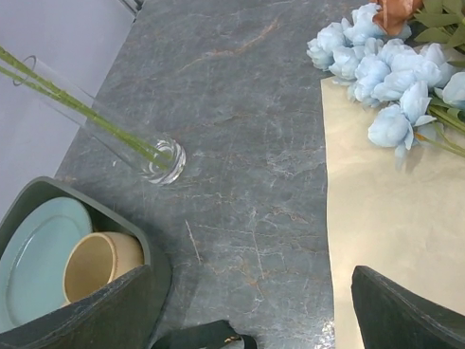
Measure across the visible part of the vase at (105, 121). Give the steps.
Actual size: about 21.8 cm
Opposite edges: (23, 62), (179, 174)
Size in pixels = sqrt((179 - 23)^2 + (174 - 62)^2) = 192 px
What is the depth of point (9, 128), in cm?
65.8
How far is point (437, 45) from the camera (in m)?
0.324
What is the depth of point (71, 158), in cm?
66.5
